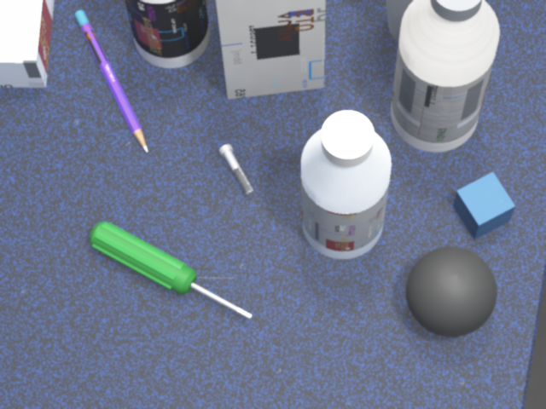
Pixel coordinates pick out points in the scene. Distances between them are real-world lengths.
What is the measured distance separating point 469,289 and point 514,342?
0.066m

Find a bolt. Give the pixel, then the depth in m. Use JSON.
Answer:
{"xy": [235, 168], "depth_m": 0.946}

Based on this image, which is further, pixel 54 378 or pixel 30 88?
pixel 30 88

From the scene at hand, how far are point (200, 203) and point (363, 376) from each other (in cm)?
15.9

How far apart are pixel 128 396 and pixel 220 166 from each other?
167 millimetres

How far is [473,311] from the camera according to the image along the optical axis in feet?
2.837

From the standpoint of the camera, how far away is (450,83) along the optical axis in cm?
86.0

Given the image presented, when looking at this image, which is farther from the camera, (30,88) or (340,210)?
(30,88)

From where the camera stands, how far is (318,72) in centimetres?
95.1

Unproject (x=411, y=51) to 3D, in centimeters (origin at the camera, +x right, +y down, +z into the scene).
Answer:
(8.3, -9.2, 85.2)

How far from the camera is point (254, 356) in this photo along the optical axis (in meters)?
0.906

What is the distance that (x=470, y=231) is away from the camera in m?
0.930

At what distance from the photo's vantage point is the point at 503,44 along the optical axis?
38.74 inches

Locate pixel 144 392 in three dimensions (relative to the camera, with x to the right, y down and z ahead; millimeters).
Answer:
(-81, 119, 899)

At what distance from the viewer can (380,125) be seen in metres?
0.964

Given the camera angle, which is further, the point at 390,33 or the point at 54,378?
the point at 390,33

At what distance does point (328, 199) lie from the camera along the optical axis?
840mm

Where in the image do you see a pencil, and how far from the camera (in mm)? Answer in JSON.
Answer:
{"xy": [110, 77], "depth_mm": 975}

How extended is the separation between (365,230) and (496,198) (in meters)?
0.091
